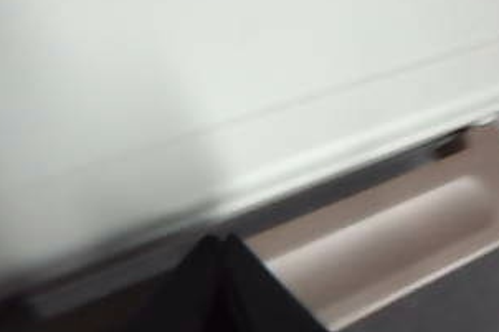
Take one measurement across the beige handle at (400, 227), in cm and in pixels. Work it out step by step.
Physical size ~ 2.1 cm
Edges: (380, 185), (428, 283)
Apparent size = sqrt((428 - 380)**2 + (283 - 185)**2) = 109 px
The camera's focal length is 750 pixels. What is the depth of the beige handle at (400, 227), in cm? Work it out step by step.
Depth = focal length * physical size / apparent size = 750 * 2.1 / 109 = 14.4 cm
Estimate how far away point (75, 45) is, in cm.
12.8
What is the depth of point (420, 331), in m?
0.37
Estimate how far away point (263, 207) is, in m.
0.15
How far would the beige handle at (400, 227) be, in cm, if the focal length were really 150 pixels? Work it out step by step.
Depth = focal length * physical size / apparent size = 150 * 2.1 / 109 = 2.9 cm
